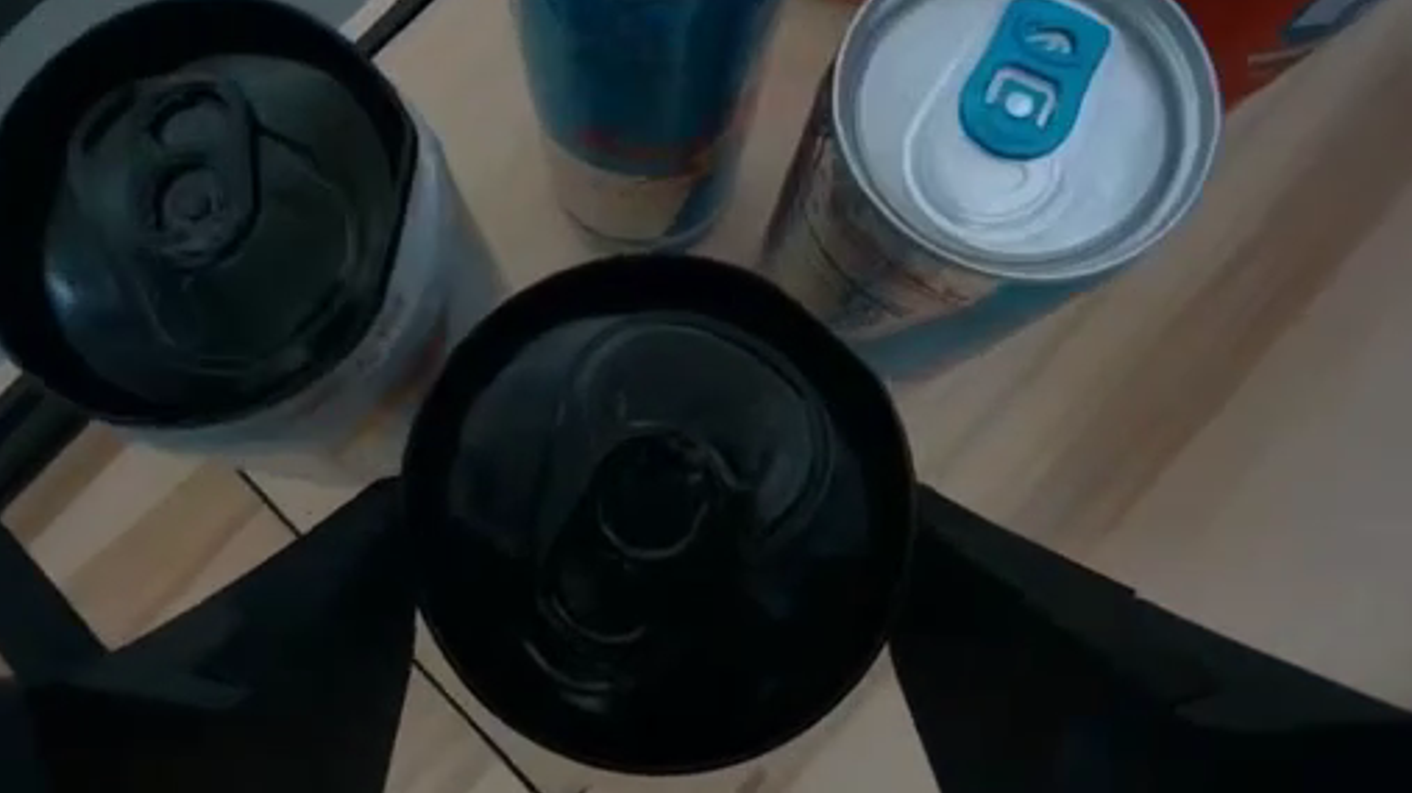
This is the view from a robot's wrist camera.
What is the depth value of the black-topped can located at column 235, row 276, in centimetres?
10.0
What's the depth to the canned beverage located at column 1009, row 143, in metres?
0.116
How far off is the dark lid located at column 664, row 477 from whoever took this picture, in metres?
0.088
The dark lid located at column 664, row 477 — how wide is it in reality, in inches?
2.1
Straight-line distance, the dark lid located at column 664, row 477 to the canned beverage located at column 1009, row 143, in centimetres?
6.8
